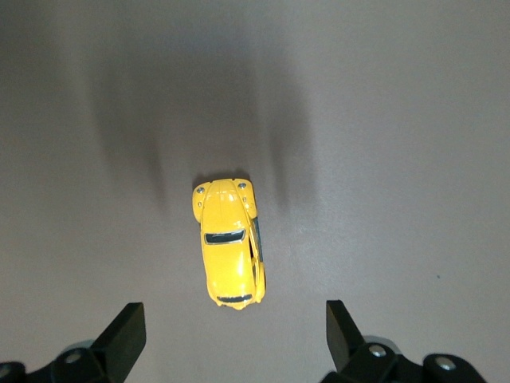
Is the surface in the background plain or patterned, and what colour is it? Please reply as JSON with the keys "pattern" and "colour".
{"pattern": "plain", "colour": "grey"}
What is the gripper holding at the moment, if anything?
Nothing
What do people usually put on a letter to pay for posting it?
A postage stamp
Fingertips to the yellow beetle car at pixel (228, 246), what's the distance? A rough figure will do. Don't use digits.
Forty-eight millimetres.
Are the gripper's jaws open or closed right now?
Open
